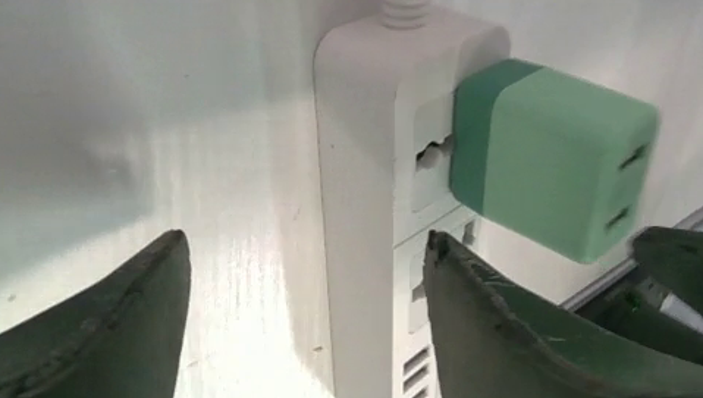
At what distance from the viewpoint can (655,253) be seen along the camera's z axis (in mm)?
209

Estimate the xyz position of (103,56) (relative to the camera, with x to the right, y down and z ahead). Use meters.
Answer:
(-0.053, -0.030, 0.130)

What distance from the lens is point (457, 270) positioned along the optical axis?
0.117m

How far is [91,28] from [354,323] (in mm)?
132

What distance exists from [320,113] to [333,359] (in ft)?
0.340

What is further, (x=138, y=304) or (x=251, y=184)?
(x=251, y=184)

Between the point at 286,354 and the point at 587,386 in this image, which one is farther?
the point at 286,354

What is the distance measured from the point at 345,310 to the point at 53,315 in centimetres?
13.4

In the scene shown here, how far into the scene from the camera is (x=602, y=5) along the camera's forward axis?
0.276 metres

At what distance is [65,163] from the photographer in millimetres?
135

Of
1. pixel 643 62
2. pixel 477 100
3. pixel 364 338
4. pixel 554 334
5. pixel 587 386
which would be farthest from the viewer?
pixel 643 62

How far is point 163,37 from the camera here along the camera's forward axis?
13.8cm

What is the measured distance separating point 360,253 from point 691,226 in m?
0.430

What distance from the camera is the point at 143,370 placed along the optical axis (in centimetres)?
10.6

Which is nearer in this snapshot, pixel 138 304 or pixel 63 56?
pixel 138 304

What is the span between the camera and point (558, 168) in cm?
15.8

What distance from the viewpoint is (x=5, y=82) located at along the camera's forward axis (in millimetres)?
119

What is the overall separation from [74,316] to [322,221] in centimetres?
11.7

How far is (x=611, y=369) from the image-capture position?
7.3 centimetres

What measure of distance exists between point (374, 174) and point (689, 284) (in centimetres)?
11.1

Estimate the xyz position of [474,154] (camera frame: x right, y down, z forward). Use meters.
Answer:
(0.033, -0.012, 0.175)

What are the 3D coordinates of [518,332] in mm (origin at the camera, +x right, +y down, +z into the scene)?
(23, 18, 89)

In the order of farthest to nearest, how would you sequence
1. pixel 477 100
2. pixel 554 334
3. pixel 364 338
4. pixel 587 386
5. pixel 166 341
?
pixel 364 338, pixel 477 100, pixel 166 341, pixel 554 334, pixel 587 386
